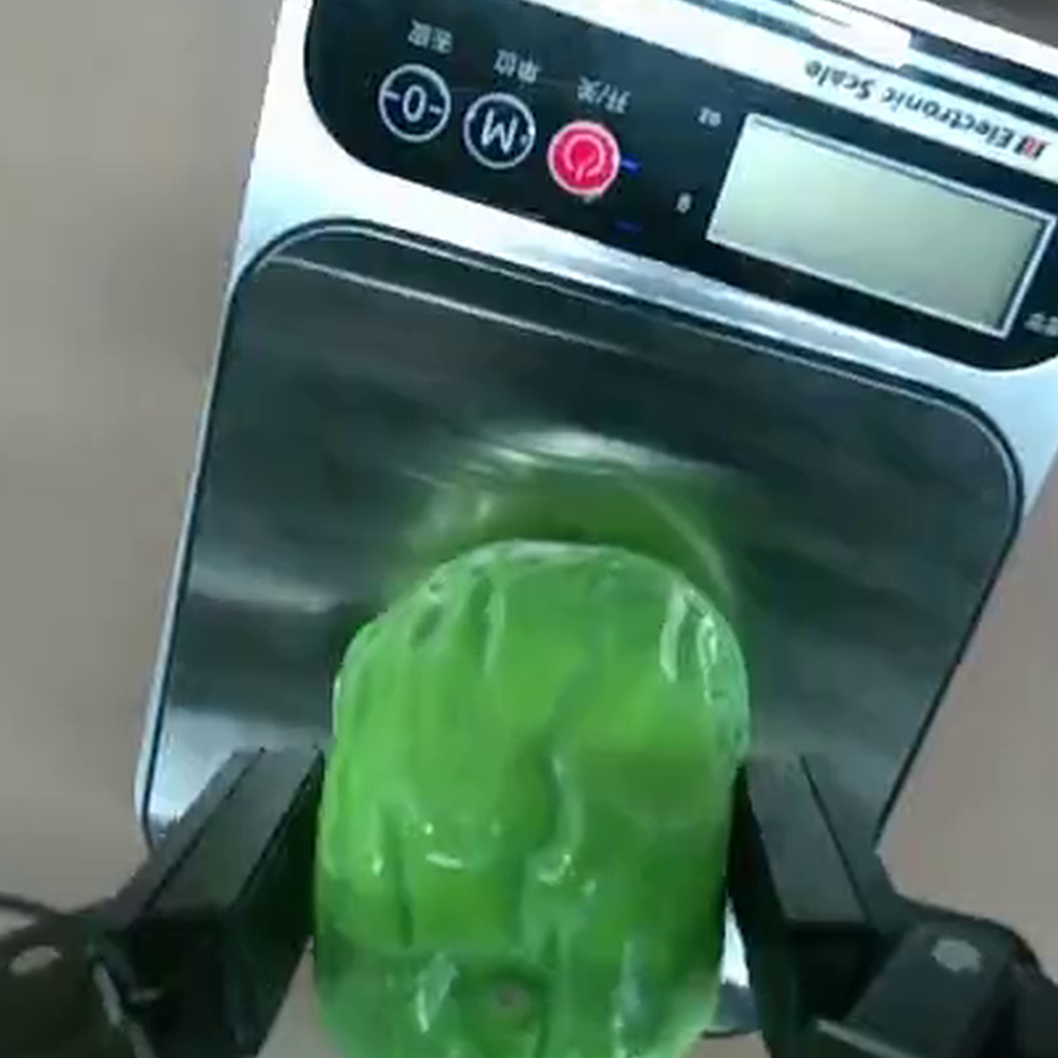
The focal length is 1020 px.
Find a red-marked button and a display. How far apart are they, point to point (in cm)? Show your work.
Red-marked button: pixel (587, 162), depth ~ 16.8 cm
Display: pixel (882, 222), depth ~ 17.0 cm
Gap in the image plane ~ 5.0 cm
Depth gap = 17.0 - 16.8 = 0.2 cm
Straight-line distance = sqrt(gap in the image plane**2 + depth gap**2) = sqrt(5.0**2 + 0.2**2) = 5.0 cm
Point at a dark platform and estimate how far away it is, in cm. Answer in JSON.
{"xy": [811, 536], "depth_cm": 18.2}
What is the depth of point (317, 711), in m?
0.193
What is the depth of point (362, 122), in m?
0.168
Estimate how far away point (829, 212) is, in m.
0.170
